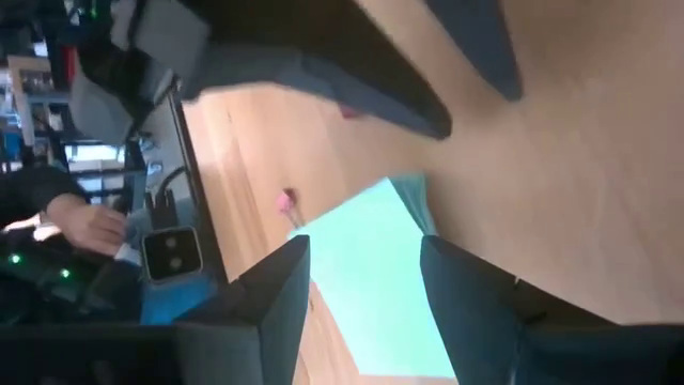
Input: For this image, determine the depth of point (525, 70). Give it in mm. Reply in plain English.
Output: The camera is 96 mm from point (525, 70).
Input: What's the depth to point (510, 131), in mm? Reply in plain English.
Output: It's 101 mm away.
Input: Is it point (577, 103) or point (465, 104) that's closer to the camera? Reply in plain English.
Output: Point (577, 103) sits closer.
Input: Give me the depth of point (395, 77). Give it in mm. Reply in plain English.
Output: 95 mm from the camera.
Input: What depth would a depth sensor at the camera report for point (414, 239), in mm? Reply in plain English.
Output: Estimated at 124 mm.
Input: Tell me the distance from the viewpoint to point (25, 352). Give it in mm. Reply in plain English.
Output: About 33 mm from the camera.
